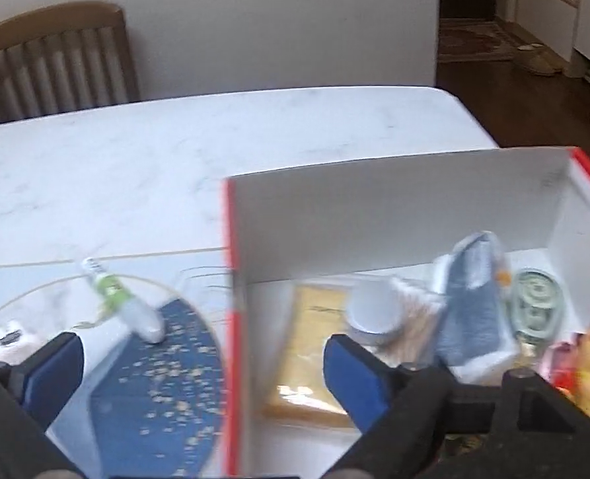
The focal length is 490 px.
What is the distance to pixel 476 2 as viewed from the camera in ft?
8.917

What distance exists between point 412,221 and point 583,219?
0.141 m

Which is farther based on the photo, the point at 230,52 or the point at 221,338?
the point at 230,52

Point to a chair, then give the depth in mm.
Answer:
(58, 60), 1130 mm

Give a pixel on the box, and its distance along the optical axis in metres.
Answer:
(402,205), 0.357 metres

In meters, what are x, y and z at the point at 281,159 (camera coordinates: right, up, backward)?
(-0.014, 0.085, -0.521)

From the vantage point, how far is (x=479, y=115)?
202.6cm

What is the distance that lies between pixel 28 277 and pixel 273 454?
11.06 inches

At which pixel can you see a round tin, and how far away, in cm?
(375, 308), 29.6 cm

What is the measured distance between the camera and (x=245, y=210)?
0.341 metres

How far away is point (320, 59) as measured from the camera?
1.295m

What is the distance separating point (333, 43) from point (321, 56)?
0.170ft

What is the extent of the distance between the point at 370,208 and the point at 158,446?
220mm

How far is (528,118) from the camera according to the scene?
2012 millimetres

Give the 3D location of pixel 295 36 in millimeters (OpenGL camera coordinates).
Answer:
(16, 539, -1241)

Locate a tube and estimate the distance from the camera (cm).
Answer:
(124,301), 36.4 cm

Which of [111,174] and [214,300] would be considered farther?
[111,174]

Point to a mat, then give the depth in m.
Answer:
(164, 390), 0.326 m

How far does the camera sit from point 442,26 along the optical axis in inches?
106.21

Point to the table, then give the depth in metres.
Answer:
[98, 172], 0.522 metres

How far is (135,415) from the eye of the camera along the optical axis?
310mm

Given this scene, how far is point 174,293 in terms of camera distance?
1.283 feet

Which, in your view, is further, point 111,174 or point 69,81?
point 69,81
